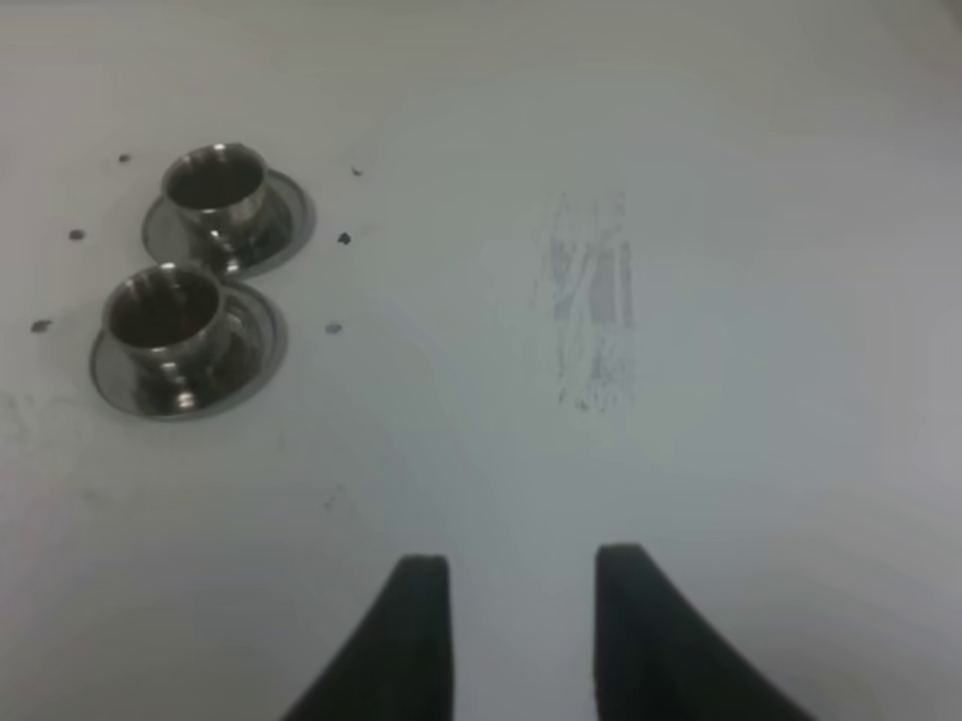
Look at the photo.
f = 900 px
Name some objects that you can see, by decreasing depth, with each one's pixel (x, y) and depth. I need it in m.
metal saucer: [166, 238], 0.525 m
metal cup: [218, 193], 0.524 m
metal saucer: [257, 346], 0.474 m
metal cup: [172, 323], 0.464 m

